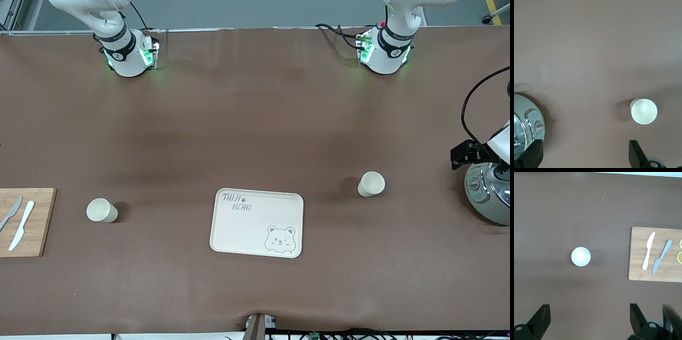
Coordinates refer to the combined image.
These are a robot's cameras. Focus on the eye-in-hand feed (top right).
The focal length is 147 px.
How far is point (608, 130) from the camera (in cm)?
54.0
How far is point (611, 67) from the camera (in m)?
0.510
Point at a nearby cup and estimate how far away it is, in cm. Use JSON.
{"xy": [643, 111], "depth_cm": 46.0}
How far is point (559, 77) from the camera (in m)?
0.528
